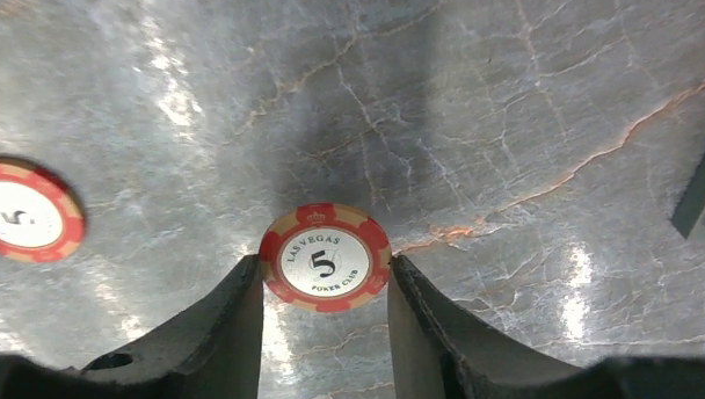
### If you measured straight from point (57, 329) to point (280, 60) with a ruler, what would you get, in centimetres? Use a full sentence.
The 3D distance between point (57, 329) and point (280, 60) comes to 14.2 cm.

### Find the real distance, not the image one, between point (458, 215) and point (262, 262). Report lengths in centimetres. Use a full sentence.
In the real scene, point (458, 215) and point (262, 262) are separated by 6.4 cm, point to point.

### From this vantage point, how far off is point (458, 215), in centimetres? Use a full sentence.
The distance from the camera to point (458, 215) is 16.3 cm.

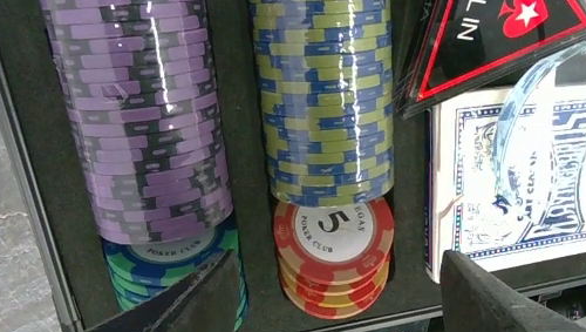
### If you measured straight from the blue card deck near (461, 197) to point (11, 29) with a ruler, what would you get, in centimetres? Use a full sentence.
The 3D distance between the blue card deck near (461, 197) and point (11, 29) comes to 13.5 cm.

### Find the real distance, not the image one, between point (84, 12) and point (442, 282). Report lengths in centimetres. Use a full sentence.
In the real scene, point (84, 12) and point (442, 282) are separated by 11.3 cm, point to point.

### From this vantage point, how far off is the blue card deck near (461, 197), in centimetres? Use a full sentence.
The distance from the camera to the blue card deck near (461, 197) is 16.2 cm.

